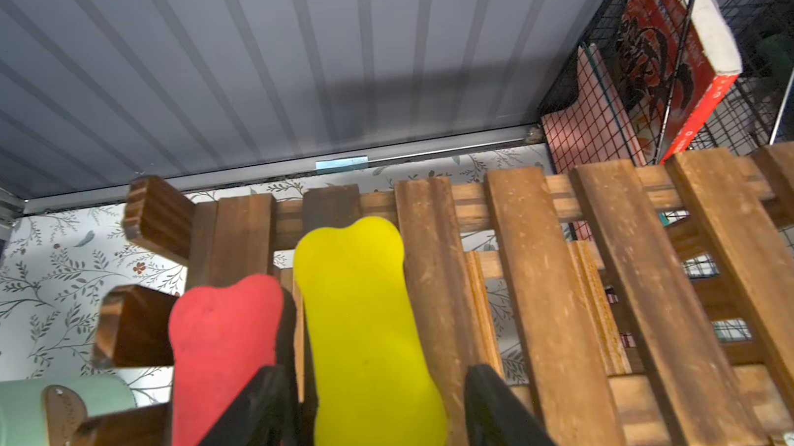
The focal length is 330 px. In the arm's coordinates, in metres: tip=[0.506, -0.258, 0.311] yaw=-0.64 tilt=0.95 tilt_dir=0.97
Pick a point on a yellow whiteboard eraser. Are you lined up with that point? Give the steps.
Yellow whiteboard eraser: at (358, 333)
Where the gripper would land if it went straight down: (370, 381)
Offset right in the image ≈ -0.004 m
Offset up in the image ≈ 0.012 m
Image right, in the arm's axes = (cos(yaw), sin(yaw)) = (cos(-0.64), sin(-0.64)) = (0.802, -0.597)
Image up, in the arm's axes = (-sin(yaw), cos(yaw)) = (0.597, 0.802)
Move = offset right × image right + offset up × image up = -0.004 × (0.802, -0.597) + 0.012 × (0.597, 0.802) = (0.004, 0.012) m
Goal = tip + move = (0.506, -0.258) + (0.004, 0.012) = (0.510, -0.246) m
Length of the move = √(0.004² + 0.012²) = 0.013 m
Lined up (within 0.02 m)? 0.013 < 0.02, so yes
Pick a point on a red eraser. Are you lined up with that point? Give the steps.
Red eraser: at (220, 344)
Where the gripper would land if it went straight down: (370, 381)
Offset right in the image ≈ -0.048 m
Offset up in the image ≈ 0.009 m
Image right, in the arm's axes = (cos(yaw), sin(yaw)) = (cos(-0.64), sin(-0.64)) = (0.802, -0.597)
Image up, in the arm's axes = (-sin(yaw), cos(yaw)) = (0.597, 0.802)
Move = offset right × image right + offset up × image up = -0.048 × (0.802, -0.597) + 0.009 × (0.597, 0.802) = (-0.033, 0.036) m
Goal = tip + move = (0.506, -0.258) + (-0.033, 0.036) = (0.473, -0.222) m
Length of the move = √((-0.033)² + 0.036²) = 0.049 m
Lined up (within 0.02 m)? 0.049 ≥ 0.02, so no
